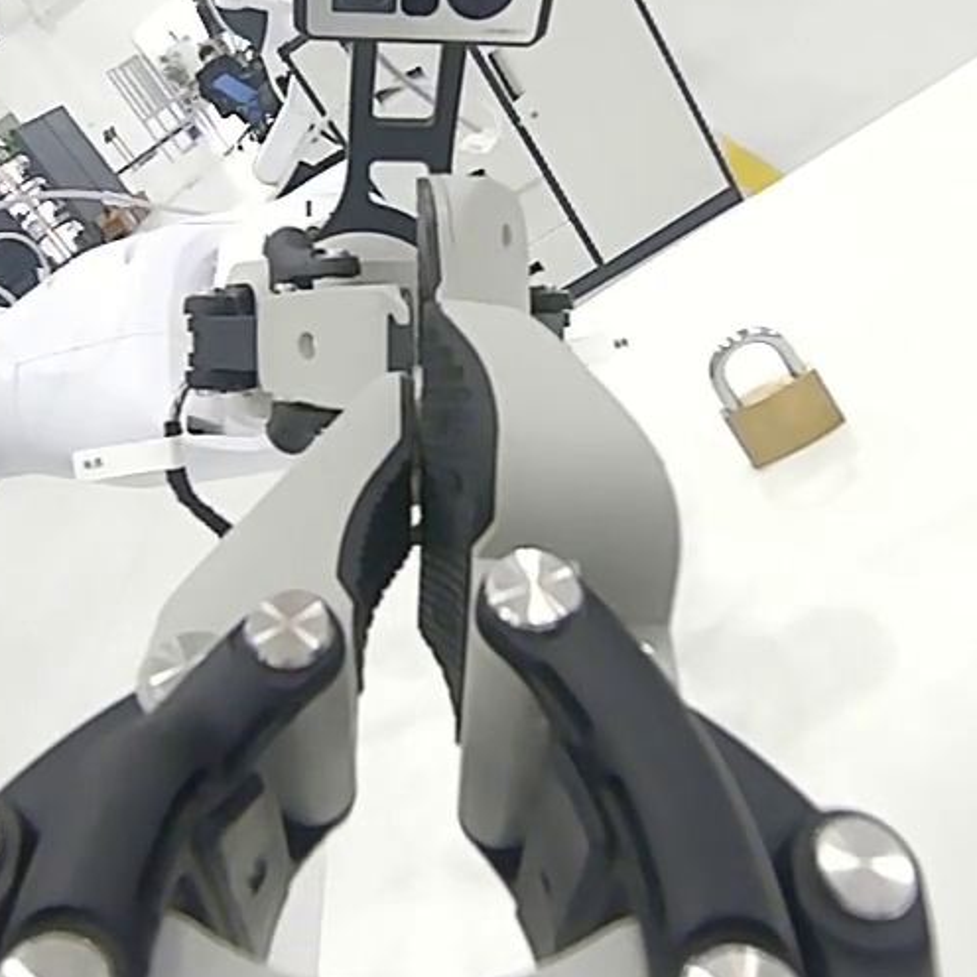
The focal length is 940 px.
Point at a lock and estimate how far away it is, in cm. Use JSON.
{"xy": [779, 396], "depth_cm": 41.1}
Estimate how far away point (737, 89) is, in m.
2.94
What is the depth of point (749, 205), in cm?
64.4
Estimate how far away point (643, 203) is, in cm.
228.8
